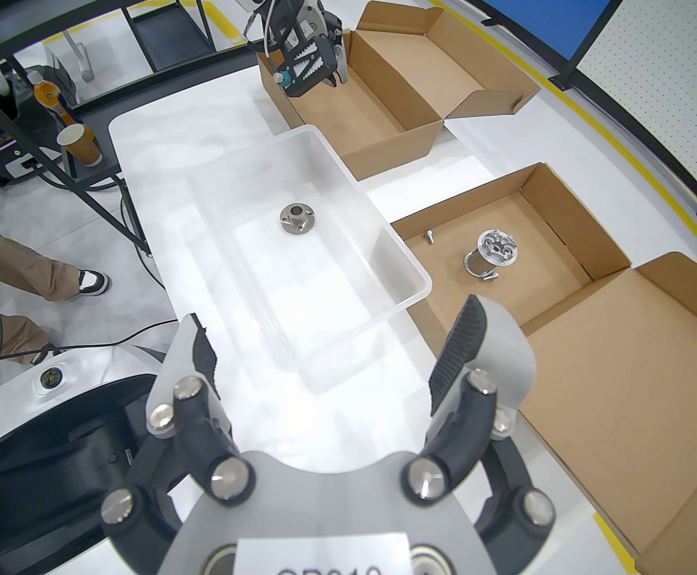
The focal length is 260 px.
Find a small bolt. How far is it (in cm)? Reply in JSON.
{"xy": [430, 237], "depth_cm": 42.0}
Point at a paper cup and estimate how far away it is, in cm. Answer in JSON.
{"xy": [81, 145], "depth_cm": 62.0}
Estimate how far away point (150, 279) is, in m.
0.951
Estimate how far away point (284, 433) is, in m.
0.320
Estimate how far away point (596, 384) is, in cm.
27.5
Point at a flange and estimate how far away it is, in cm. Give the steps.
Position in the image: (298, 216)
Endpoints: (279, 219), (314, 219)
Apparent span = 314 - 279 = 35 px
Actual span ≈ 5.4 cm
Depth = focal length * actual span / apparent span = 260 * 5.4 / 35 = 40.1 cm
